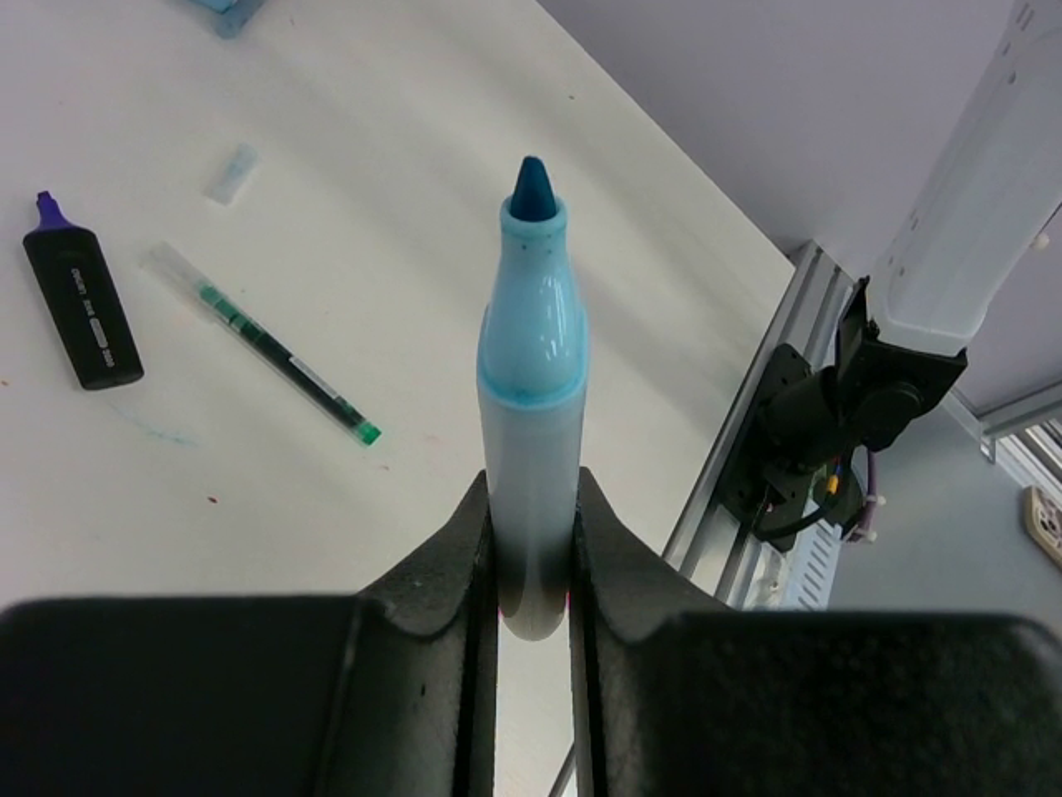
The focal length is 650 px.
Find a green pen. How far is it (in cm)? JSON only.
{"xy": [163, 258], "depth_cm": 32.2}
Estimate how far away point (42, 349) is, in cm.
27.5
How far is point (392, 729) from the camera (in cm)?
5.1
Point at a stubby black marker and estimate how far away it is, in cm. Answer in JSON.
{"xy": [63, 253], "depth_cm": 28.3}
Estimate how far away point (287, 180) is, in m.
0.38
